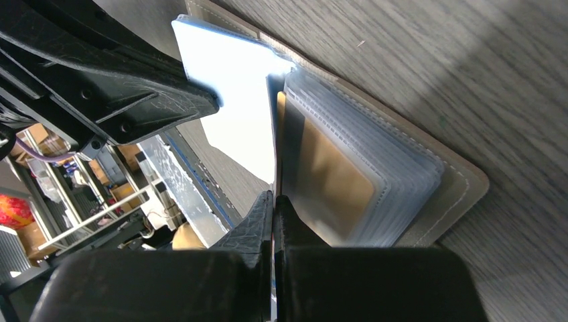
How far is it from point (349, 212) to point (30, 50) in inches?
6.63

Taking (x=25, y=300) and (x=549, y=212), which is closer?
(x=549, y=212)

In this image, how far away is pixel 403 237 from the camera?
11.8cm

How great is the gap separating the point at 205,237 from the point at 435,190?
0.665m

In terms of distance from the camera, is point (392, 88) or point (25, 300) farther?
point (25, 300)

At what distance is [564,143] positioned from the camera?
63mm

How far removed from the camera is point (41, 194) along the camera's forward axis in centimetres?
341.4

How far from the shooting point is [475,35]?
0.214 ft

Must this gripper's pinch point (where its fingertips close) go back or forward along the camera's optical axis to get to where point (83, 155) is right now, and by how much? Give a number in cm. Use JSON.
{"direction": "forward", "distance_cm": 4.0}

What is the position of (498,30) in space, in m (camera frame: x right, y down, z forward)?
(0.047, -0.029, 0.062)

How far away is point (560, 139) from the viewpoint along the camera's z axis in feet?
0.206

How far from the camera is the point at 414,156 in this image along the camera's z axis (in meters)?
0.088

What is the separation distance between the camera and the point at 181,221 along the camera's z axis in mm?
1066

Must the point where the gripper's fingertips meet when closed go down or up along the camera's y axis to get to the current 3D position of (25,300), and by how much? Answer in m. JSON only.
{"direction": "down", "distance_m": 1.317}

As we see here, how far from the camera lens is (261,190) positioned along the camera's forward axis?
23.3cm

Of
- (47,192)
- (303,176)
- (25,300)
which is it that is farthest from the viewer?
(47,192)

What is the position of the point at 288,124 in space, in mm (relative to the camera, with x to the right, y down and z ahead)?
(3, -16, 118)

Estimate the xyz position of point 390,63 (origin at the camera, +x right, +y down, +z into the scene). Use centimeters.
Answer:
(3.3, -3.0, 8.6)

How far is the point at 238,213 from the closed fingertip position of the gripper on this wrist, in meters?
0.198

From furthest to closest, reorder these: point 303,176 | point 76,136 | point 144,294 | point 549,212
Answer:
point 76,136 > point 303,176 > point 549,212 > point 144,294

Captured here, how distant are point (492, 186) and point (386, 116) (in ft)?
0.117

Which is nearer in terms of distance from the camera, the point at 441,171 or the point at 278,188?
the point at 441,171

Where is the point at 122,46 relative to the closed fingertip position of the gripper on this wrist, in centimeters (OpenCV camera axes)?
(-8.6, -8.5, 1.3)

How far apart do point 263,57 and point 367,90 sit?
4.9 cm

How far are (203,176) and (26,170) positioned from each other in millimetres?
4246

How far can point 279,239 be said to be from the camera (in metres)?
0.088
